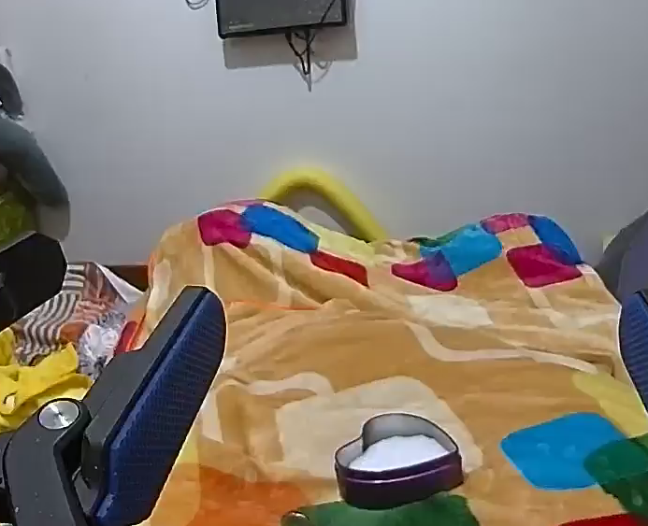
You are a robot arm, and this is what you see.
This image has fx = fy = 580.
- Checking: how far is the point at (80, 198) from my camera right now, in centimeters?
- About 197.3 cm.
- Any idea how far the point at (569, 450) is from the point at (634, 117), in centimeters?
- About 149.2 cm.
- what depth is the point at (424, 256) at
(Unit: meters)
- About 1.098 m.
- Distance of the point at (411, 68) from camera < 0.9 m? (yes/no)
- No.
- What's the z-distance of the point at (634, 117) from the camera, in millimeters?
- About 1581 mm.
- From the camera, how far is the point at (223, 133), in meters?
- About 1.799 m.
